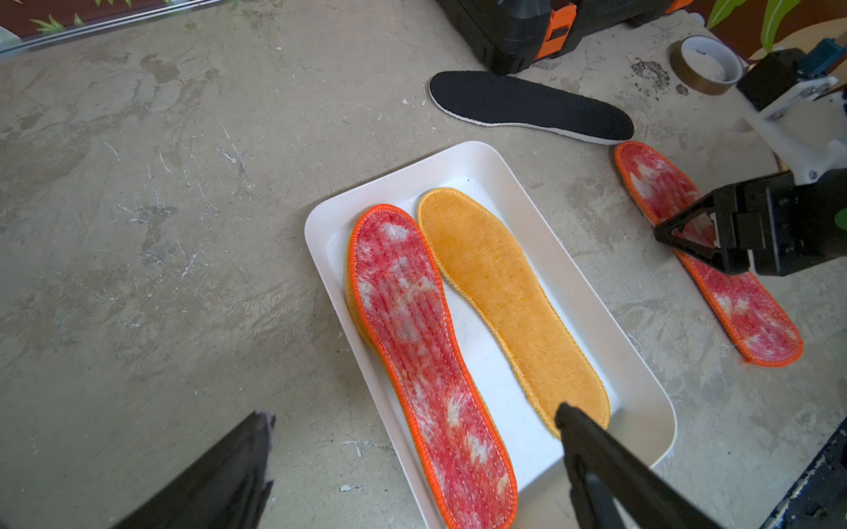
Along the tool axis, the fuzzy orange-yellow insole located at (481, 258) sits beyond the tool tip by 7in.
To line up with the fuzzy orange-yellow insole located at (481, 258), the gripper must shift right.
